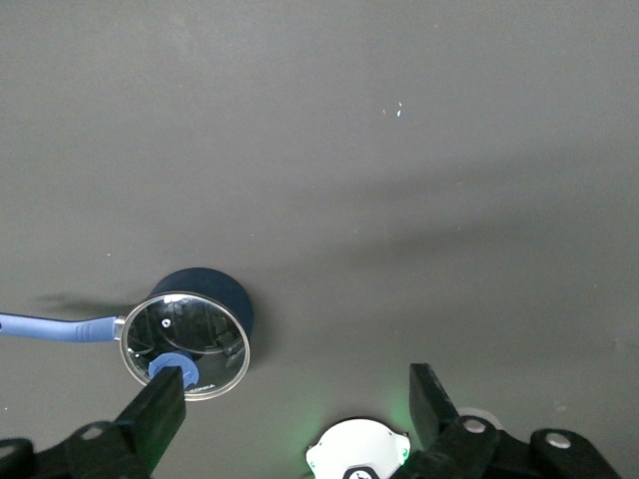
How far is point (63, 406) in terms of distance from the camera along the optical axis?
657 mm

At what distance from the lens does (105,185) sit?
20.36 inches

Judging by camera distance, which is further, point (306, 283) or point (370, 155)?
point (306, 283)

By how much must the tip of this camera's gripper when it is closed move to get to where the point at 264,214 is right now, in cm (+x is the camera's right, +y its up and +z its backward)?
(-7.1, 10.3, -37.2)

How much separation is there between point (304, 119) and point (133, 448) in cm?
43.6

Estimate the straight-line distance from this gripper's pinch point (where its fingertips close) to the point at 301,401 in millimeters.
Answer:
543

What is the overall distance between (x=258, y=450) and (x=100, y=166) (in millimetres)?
551

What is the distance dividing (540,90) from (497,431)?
50.2 cm

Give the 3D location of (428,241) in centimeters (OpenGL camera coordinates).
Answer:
(15.2, 0.3, -55.6)

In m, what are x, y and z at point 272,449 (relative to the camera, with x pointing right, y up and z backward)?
(-0.093, -0.378, -0.707)

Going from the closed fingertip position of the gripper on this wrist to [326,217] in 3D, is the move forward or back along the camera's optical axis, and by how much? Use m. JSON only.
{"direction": "forward", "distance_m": 0.375}

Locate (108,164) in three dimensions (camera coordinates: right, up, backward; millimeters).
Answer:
(-282, 105, -506)

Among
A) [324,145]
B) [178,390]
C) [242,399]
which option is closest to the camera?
[178,390]

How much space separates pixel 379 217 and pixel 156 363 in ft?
1.138

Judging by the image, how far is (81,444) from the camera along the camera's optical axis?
0.101m

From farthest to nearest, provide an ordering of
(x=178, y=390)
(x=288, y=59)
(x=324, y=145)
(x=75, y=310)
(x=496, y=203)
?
(x=75, y=310)
(x=496, y=203)
(x=324, y=145)
(x=288, y=59)
(x=178, y=390)

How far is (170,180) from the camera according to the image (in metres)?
0.516

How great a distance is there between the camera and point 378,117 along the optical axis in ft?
1.608

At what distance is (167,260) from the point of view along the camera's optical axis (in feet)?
1.837

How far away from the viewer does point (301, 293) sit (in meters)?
0.585

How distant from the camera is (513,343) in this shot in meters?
0.626

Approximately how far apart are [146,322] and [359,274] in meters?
0.301

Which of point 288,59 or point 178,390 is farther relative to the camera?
point 288,59

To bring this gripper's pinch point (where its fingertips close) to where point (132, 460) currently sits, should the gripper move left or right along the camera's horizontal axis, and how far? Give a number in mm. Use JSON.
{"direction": "left", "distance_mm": 34}

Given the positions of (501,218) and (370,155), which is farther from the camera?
(501,218)

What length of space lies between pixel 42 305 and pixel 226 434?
0.371 metres

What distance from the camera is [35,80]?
0.467 meters
